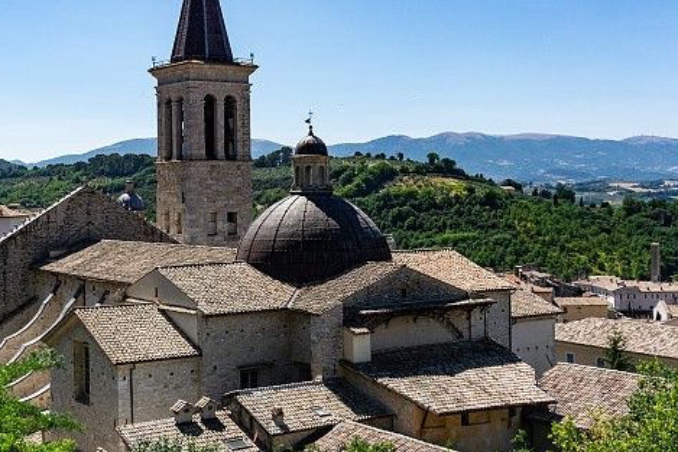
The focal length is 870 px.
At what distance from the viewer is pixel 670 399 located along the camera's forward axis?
16232 millimetres

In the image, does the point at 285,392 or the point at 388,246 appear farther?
the point at 388,246

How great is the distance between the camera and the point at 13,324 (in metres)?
35.3

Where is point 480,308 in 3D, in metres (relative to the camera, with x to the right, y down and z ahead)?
(4.48, 2.61, 28.57)

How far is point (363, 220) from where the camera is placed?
97.5 ft

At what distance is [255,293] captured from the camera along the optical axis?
26735 millimetres

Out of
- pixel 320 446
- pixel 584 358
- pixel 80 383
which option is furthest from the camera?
pixel 584 358

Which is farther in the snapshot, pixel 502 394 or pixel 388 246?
pixel 388 246

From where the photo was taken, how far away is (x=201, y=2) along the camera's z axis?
40.3 metres

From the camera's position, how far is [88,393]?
1024 inches

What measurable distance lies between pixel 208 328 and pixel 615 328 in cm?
3267

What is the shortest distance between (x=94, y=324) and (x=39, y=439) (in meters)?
5.10

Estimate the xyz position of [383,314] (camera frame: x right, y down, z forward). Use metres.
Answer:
(1.29, 2.60, 26.12)

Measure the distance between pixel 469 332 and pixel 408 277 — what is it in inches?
116

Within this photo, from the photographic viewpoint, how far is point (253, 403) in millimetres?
22928

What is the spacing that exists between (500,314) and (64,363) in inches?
579

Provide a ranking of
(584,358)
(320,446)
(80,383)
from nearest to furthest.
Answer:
(320,446) < (80,383) < (584,358)

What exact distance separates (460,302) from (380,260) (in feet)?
9.99

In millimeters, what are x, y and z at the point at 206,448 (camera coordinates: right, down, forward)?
(-2485, 4136, 16234)

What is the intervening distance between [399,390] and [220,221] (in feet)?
62.5

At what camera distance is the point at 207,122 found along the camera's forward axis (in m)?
40.7

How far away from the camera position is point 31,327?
32.2 m
